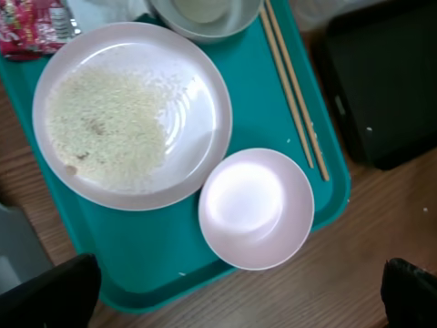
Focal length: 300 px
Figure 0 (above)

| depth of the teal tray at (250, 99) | 13 inches |
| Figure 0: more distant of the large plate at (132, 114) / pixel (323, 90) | pixel (323, 90) |
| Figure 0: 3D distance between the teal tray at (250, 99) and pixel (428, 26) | 11 inches |
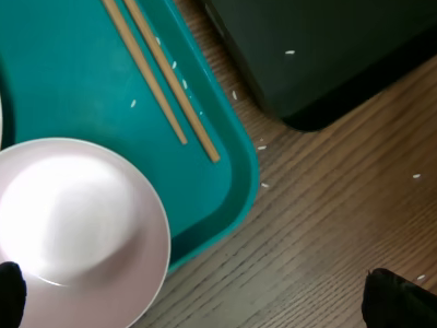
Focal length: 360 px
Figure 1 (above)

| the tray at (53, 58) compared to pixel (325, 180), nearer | the tray at (53, 58) |
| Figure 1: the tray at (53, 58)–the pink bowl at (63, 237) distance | 5 inches |
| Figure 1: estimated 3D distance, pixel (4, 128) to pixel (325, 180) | 9 inches |
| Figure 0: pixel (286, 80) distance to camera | 14 inches |
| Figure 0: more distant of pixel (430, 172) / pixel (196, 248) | pixel (430, 172) |
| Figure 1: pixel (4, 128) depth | 9 inches |
